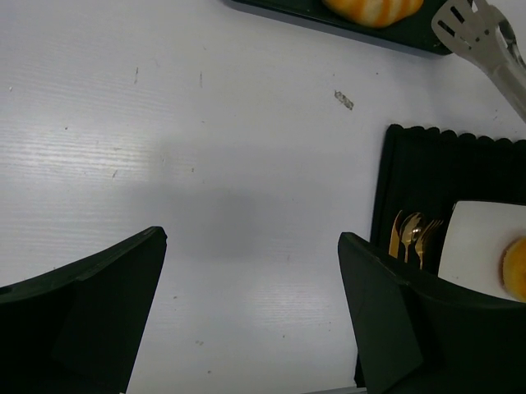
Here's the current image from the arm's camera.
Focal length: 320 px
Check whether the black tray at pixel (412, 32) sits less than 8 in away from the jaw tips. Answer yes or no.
No
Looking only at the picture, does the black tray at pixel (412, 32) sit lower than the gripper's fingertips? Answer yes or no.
No.
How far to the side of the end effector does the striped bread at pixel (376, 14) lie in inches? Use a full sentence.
The lateral move that lines the hand up with the striped bread at pixel (376, 14) is 5.2 in right.
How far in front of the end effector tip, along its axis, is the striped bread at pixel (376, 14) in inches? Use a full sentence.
Moving straight along its axis, the tool tip reaches the level of the striped bread at pixel (376, 14) after 12.4 in.
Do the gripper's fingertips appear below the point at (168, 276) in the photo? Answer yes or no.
No.
